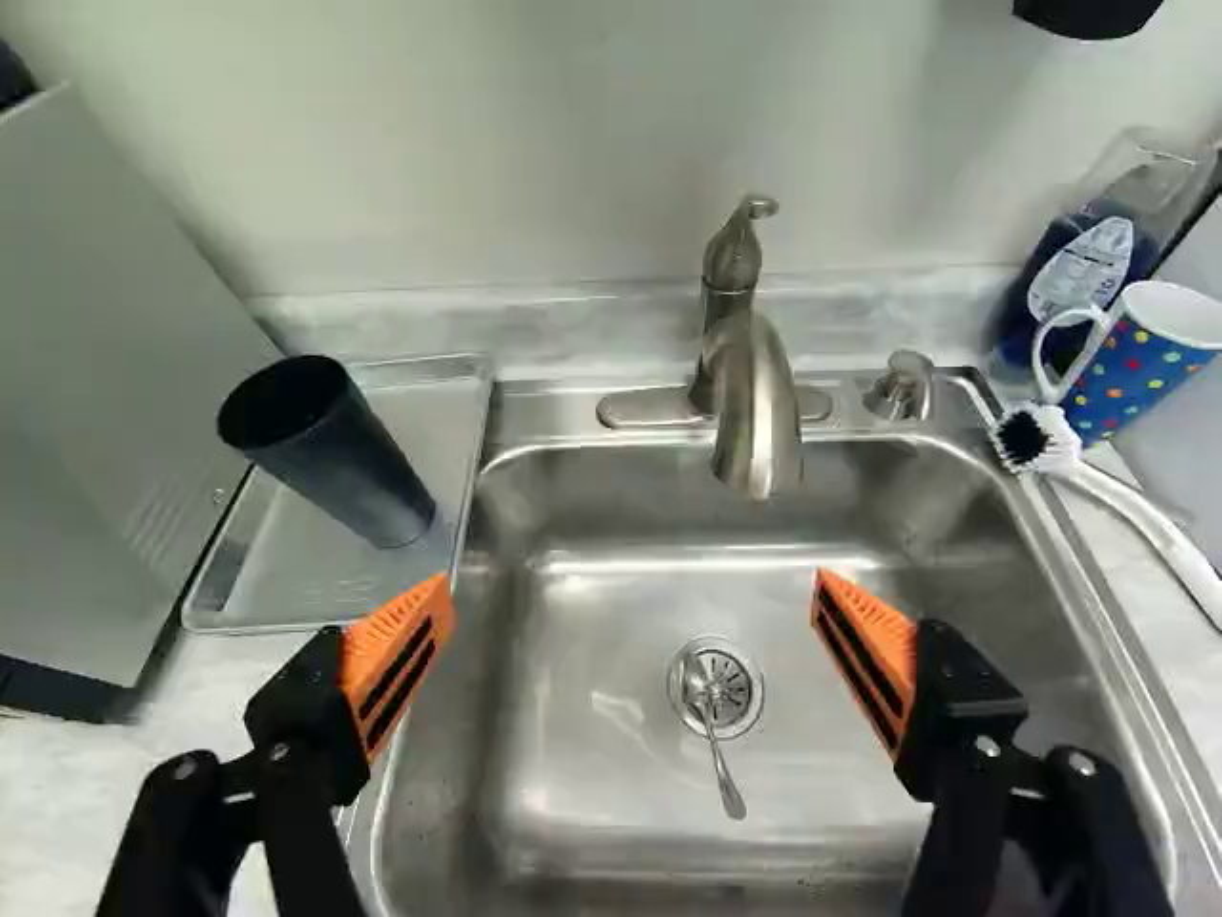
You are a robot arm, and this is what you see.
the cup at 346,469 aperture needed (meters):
0.077
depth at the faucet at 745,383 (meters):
0.256
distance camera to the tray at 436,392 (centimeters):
55.1
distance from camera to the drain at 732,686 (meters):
0.549
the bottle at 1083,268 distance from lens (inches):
15.9
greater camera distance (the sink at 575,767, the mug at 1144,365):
sink
